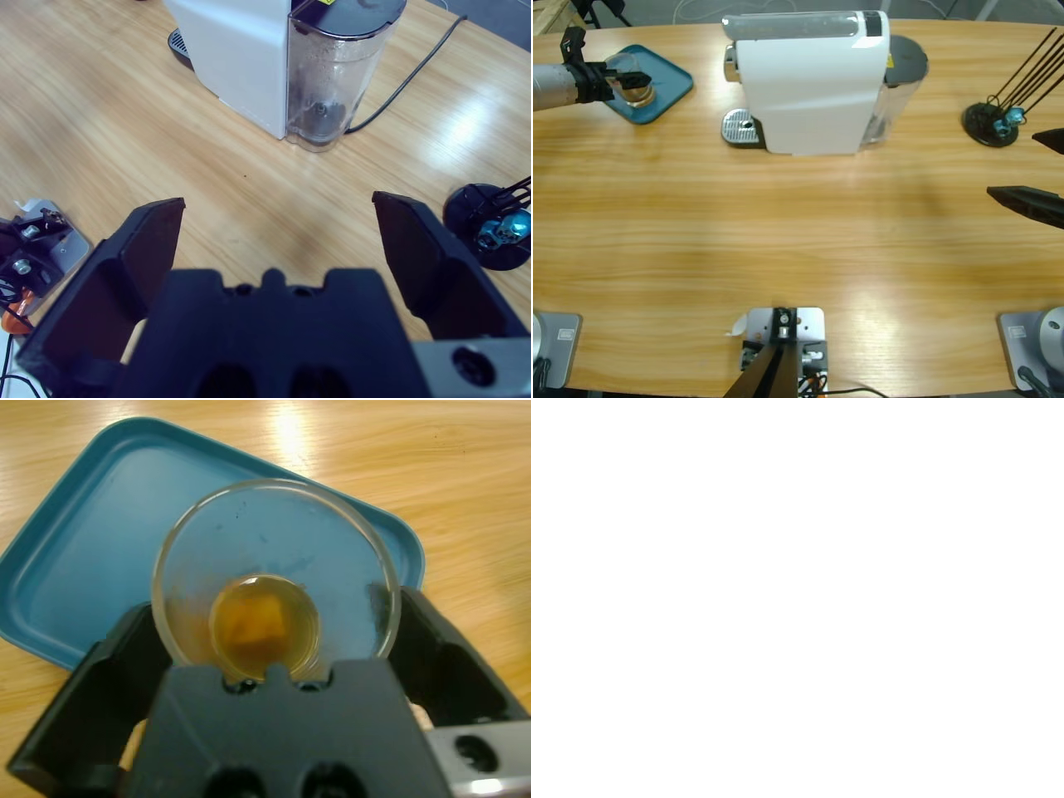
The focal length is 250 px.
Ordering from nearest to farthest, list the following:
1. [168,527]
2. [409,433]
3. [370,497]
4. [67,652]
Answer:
1. [67,652]
2. [168,527]
3. [370,497]
4. [409,433]

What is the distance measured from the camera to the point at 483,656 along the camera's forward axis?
164 mm

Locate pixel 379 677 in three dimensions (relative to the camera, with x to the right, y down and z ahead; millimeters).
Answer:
(24, 14, 55)

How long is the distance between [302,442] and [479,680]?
0.205 metres

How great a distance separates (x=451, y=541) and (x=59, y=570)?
0.269m

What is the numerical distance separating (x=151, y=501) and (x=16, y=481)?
96mm

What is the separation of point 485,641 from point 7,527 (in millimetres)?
327

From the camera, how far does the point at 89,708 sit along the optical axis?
0.218 ft

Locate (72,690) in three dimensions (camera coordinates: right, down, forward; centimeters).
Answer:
(-5.1, 1.9, 6.2)

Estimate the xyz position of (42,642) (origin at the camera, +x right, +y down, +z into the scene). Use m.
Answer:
(-0.130, 0.016, 0.138)

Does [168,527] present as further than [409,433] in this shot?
No

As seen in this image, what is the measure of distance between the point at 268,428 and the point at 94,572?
0.169 metres

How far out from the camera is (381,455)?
0.200 m

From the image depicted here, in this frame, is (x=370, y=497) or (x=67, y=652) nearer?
(x=67, y=652)

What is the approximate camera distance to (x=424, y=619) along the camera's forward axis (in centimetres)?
8.0

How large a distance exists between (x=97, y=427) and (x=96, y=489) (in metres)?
0.059

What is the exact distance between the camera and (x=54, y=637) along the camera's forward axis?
0.140 meters

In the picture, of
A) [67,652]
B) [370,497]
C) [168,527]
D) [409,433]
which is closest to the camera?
[67,652]

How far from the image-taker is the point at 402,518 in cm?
18.6

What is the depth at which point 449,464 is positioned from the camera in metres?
0.206

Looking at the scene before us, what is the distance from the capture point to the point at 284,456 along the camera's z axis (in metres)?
0.189

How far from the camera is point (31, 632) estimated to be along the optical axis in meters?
0.139
